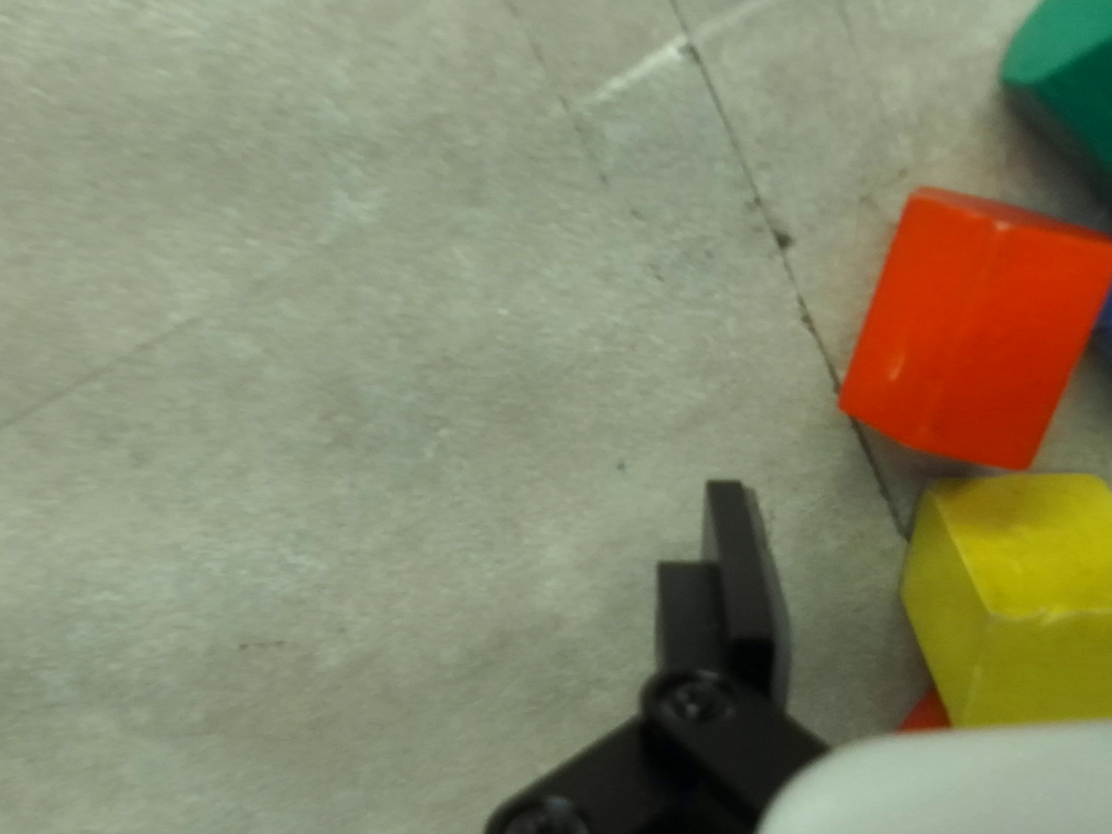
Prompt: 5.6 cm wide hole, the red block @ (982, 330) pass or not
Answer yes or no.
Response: yes

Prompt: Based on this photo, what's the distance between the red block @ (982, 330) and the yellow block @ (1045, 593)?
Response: 5.6 cm

